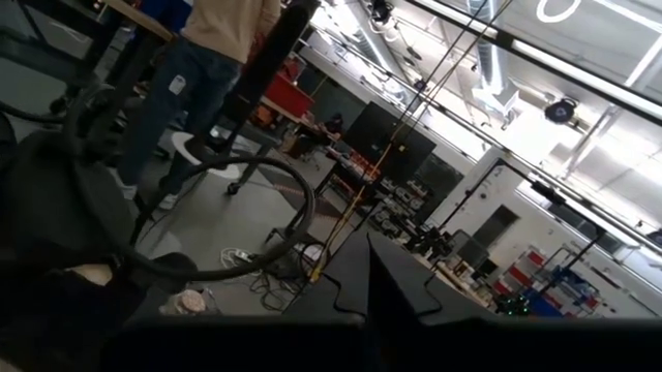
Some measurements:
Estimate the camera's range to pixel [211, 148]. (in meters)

1.79

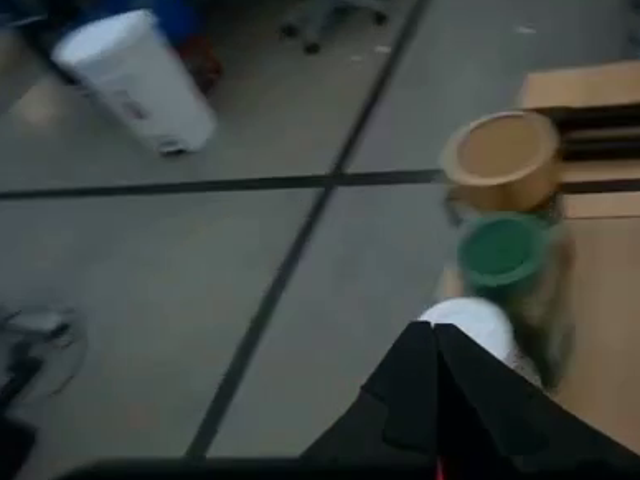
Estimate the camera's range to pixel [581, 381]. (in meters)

0.28

